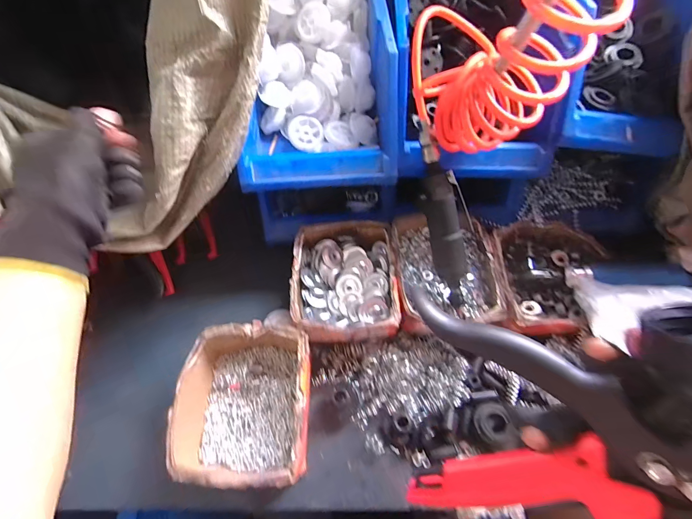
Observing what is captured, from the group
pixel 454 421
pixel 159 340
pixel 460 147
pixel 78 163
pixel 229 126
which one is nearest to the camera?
pixel 78 163

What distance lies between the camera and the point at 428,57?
0.466 meters

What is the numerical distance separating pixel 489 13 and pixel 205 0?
14.19 inches

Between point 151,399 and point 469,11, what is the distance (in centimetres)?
70.7

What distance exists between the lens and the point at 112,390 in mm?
466

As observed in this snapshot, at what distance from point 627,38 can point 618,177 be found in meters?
0.194

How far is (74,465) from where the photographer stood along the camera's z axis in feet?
1.342

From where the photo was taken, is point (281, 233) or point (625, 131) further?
point (281, 233)

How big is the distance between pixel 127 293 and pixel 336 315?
12.31 inches

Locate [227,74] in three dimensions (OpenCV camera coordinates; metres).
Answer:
(-0.114, -0.177, 0.327)

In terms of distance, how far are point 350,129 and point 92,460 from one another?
537 mm

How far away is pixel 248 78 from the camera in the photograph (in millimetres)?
319

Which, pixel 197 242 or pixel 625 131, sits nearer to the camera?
pixel 625 131

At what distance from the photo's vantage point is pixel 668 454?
0.542 ft

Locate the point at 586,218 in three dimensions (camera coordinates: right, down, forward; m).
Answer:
(0.368, -0.063, 0.521)

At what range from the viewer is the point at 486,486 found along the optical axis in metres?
0.212

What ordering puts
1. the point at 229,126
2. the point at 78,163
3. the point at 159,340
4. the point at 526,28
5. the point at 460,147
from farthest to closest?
the point at 159,340 → the point at 460,147 → the point at 229,126 → the point at 526,28 → the point at 78,163

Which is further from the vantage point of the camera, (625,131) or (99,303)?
(99,303)

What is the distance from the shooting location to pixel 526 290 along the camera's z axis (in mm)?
464

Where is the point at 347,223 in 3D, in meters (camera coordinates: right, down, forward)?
(0.002, -0.052, 0.497)

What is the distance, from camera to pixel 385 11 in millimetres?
420

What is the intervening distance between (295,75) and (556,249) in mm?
455

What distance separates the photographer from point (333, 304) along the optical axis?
1.544 feet
